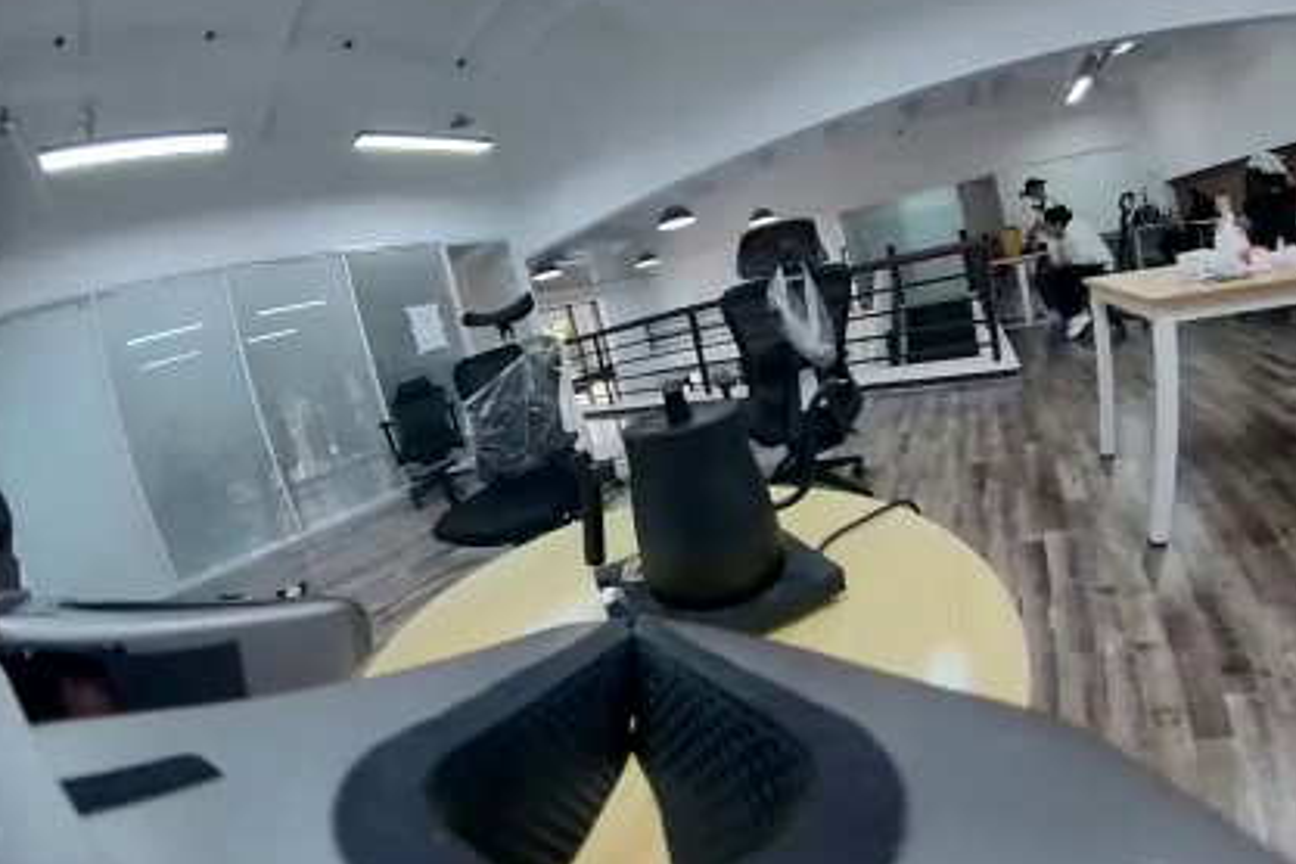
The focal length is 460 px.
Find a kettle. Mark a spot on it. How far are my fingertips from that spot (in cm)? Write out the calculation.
Where the fingertips would meet: pixel (597, 611), depth ≈ 10.7 cm
Kettle: pixel (710, 539), depth ≈ 36.4 cm
Forward = object depth - fingertip depth = 36.4 - 10.7 = 25.7 cm
Right of the fingertips ≈ 7.5 cm
Down from the fingertips ≈ 6.6 cm
Straight-line distance = √(forward² + right² + down²) = √(25.7² + 7.5² + 6.6²) = 27.6 cm
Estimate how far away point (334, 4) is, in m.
2.415
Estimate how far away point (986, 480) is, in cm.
168.7
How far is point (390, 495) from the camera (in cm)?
388.7
